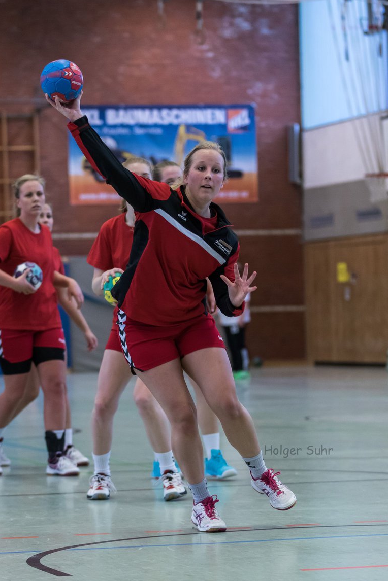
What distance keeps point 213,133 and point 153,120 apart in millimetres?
1409

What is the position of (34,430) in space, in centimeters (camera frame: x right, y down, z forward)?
(-146, 128, 1443)

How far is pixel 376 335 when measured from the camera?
1226 inches

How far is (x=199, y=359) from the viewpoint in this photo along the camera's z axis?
21.9 ft

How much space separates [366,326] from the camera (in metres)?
31.5

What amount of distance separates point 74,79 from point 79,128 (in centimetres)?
43

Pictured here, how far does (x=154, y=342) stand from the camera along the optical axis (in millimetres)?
6691

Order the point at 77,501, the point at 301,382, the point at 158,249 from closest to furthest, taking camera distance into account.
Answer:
the point at 158,249, the point at 77,501, the point at 301,382

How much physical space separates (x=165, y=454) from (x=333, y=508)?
4.27 feet

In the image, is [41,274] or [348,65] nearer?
[41,274]

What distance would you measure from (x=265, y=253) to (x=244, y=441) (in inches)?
1084

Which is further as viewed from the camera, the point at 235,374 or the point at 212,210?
the point at 235,374

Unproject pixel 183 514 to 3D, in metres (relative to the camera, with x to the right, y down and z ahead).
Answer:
(-0.05, 1.06, 7.46)

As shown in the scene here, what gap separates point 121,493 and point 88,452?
9.72 ft

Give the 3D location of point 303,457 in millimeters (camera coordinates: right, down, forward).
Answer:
(728, 1109, 10434)

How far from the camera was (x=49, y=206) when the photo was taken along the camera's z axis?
11.6 m

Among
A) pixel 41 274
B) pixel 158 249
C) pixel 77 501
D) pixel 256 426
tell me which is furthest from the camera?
pixel 256 426

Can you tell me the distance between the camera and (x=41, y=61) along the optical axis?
107 ft

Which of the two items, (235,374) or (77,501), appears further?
(235,374)

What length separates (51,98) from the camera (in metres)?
6.56

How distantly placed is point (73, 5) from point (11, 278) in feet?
79.6

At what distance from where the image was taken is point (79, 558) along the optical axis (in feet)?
19.6

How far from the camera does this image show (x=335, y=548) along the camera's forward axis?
6.10 meters
